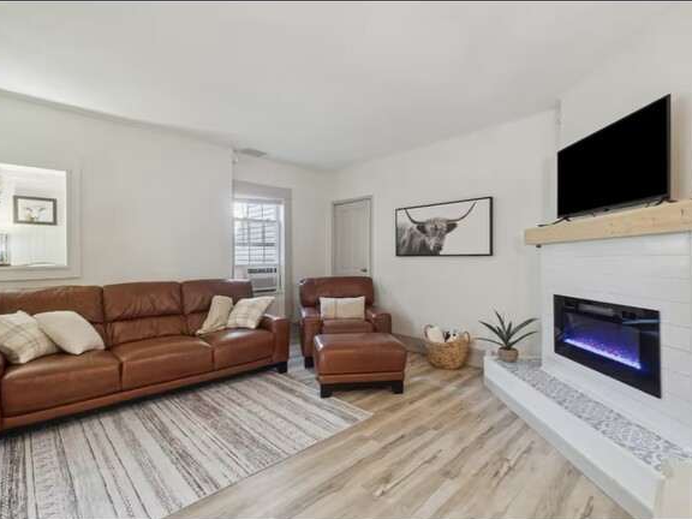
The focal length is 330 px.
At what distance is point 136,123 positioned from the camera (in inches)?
132

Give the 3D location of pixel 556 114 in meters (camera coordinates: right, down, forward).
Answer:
(1.98, -1.36, 3.10)

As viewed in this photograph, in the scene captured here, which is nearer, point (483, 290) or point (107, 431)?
point (107, 431)

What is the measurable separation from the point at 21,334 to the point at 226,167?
2658mm

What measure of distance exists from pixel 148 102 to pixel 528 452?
3.97m

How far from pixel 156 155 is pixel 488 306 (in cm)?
404

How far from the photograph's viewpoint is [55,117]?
3.02m

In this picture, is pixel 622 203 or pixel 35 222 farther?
pixel 35 222

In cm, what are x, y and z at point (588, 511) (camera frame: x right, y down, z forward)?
(112, 117, 153)

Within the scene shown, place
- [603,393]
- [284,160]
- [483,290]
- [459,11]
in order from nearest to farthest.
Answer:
[459,11], [603,393], [483,290], [284,160]

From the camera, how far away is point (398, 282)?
14.7ft

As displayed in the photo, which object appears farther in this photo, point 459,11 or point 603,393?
point 603,393

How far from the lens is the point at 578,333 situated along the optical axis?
2.47 m

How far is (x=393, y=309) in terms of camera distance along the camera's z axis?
4.53 m

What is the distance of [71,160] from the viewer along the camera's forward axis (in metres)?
3.09

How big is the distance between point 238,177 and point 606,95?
392 cm

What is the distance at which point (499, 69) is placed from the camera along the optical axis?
2453 mm

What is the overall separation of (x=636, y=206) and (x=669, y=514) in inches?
66.8

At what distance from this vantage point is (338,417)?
241 cm

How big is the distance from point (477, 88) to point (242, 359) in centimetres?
316

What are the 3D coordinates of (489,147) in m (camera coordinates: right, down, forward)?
(1.57, -1.23, 3.60)

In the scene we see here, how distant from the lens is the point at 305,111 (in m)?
3.11

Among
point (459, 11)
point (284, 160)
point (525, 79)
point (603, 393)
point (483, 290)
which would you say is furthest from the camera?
point (284, 160)
